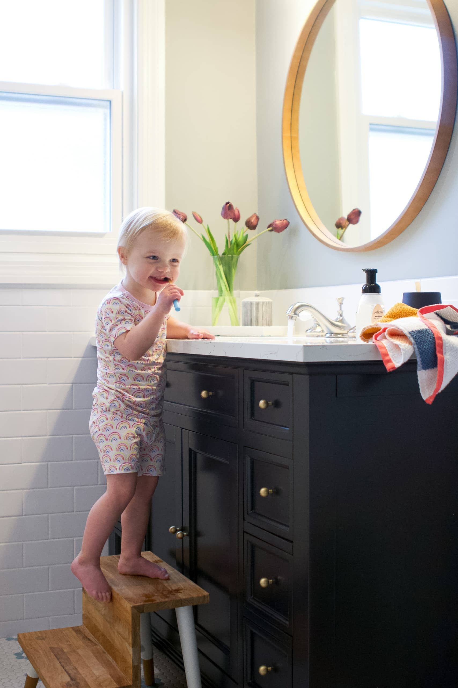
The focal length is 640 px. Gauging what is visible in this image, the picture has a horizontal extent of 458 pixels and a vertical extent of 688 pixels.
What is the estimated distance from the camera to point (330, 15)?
6.86 feet

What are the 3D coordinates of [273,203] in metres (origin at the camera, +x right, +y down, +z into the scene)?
(0.17, -0.55, 2.53)

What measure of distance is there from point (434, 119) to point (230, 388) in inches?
33.0

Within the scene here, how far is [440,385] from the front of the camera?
115cm

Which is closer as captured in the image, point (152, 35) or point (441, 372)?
point (441, 372)

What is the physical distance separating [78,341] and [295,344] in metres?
1.35

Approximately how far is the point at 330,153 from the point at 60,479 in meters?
1.48

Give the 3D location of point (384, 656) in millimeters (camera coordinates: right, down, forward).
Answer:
(308, 619, 1268)

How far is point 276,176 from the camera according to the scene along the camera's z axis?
8.14ft

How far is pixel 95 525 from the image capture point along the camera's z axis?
157 cm

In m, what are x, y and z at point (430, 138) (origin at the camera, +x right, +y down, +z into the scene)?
(0.50, -0.51, 1.60)

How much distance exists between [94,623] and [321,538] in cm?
79

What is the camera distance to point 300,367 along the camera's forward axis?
1.20 metres

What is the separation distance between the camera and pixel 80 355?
2.37 meters

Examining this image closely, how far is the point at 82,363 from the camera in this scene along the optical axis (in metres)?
2.37

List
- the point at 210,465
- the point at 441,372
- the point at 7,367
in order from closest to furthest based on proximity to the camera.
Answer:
the point at 441,372 < the point at 210,465 < the point at 7,367

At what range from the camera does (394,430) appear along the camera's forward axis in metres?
1.28

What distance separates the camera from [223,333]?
7.55ft

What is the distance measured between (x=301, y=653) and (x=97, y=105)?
6.84 feet

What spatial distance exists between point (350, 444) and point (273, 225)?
131cm

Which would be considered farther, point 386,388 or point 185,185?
point 185,185

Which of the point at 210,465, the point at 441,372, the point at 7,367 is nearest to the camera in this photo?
the point at 441,372

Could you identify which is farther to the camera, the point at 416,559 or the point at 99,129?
the point at 99,129
